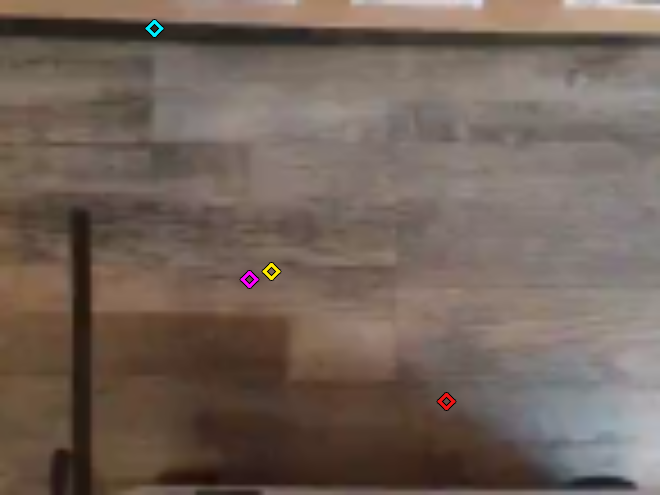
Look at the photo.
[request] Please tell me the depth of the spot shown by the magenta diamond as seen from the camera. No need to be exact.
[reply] 967 millimetres
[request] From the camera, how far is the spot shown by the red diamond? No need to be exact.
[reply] 954 millimetres
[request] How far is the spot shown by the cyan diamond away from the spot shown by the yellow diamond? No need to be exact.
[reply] 263 millimetres
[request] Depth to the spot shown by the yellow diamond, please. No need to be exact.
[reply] 967 millimetres
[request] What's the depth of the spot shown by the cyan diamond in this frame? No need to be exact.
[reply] 958 millimetres
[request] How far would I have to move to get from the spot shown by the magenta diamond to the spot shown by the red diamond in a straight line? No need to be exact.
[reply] 232 millimetres
